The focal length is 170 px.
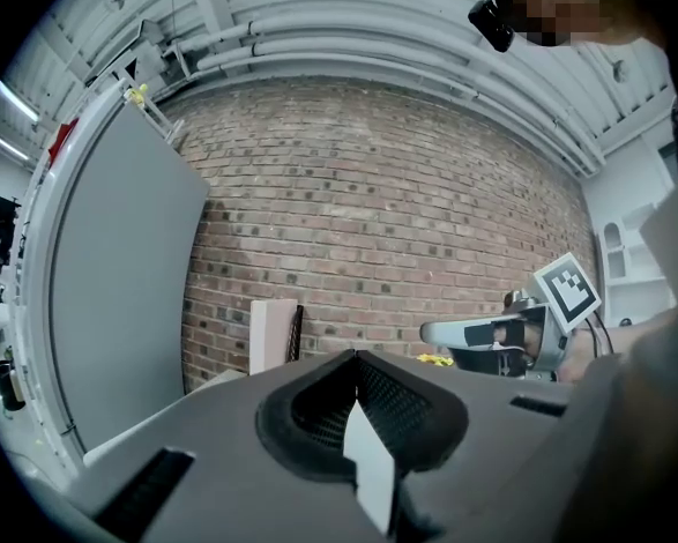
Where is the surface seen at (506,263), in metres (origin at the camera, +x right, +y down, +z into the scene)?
(0.854, -0.033, 0.671)

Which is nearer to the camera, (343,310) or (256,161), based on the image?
(343,310)

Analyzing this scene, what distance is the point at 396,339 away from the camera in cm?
63.3

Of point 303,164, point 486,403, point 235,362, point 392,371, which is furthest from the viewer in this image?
point 303,164

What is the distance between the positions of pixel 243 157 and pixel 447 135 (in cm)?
113.9

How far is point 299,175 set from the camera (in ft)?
2.311

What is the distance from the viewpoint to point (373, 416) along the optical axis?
3.39 inches

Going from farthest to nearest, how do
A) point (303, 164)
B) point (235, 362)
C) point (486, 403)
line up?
point (303, 164)
point (235, 362)
point (486, 403)

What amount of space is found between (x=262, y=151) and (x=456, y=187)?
979 mm

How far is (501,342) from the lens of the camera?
0.374 feet

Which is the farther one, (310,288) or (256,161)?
(256,161)

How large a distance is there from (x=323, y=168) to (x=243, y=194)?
0.380 meters

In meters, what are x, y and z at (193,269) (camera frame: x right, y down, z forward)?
(-0.640, -0.004, 0.652)

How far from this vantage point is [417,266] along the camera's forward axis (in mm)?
665

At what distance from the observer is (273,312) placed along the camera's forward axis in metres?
0.435

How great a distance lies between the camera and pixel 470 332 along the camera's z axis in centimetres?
13.4

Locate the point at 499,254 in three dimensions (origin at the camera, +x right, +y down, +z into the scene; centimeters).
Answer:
(80.5, -8.0, 67.5)

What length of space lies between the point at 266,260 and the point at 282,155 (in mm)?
507

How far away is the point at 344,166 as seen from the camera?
71.1 centimetres

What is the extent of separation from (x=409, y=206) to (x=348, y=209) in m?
0.270

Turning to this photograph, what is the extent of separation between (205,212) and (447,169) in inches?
47.58

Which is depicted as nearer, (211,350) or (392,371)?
(392,371)

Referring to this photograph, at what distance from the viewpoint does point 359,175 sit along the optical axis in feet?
2.319
